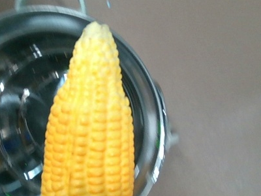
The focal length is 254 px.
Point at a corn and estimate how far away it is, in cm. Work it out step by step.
Position in the image: (86, 163)
Edge pixels: (44, 151), (134, 151)
Size in the image = 134 − 44 = 90 px
Physical size ≈ 4.2 cm
Depth = focal length × physical size ÷ size in the image = 254 × 4.2 ÷ 90 = 11.9 cm
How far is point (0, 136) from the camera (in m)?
0.324
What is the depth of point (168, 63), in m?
0.363
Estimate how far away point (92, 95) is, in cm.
11.0
